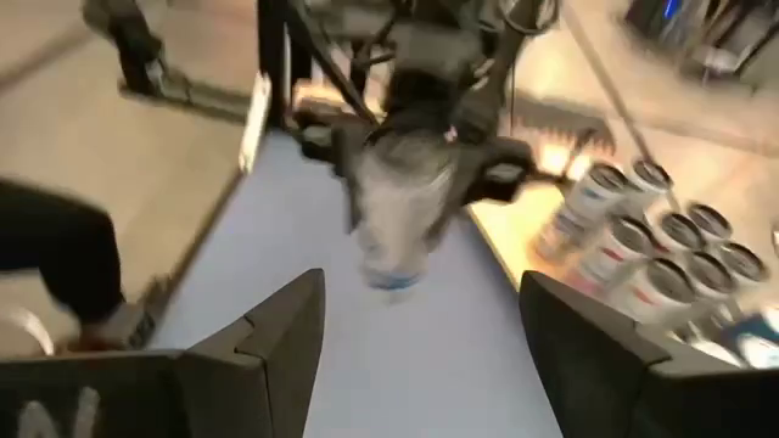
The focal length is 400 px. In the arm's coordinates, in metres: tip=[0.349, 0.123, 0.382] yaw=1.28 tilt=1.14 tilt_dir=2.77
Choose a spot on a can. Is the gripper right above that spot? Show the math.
Can: pixel (655, 293)
Spot straight below the gripper: below the picture
Error right in the picture ≈ 0.284 m
Error up in the picture ≈ 0.158 m
Picture right, in the arm's axes = (cos(yaw), sin(yaw)) = (cos(1.28), sin(1.28)) = (0.287, 0.958)
Picture up, in the arm's axes = (-sin(yaw), cos(yaw)) = (-0.958, 0.287)
Move = error right · picture right + error up · picture up = 0.284 · (0.287, 0.958) + 0.158 · (-0.958, 0.287) = (-0.070, 0.317) m
Target = tip + move = (0.349, 0.123) + (-0.070, 0.317) = (0.279, 0.440) m
Distance to move = √((-0.070)² + 0.317²) = 0.325 m
Lined up (within 0.02 m)? 0.325 ≥ 0.02, so no
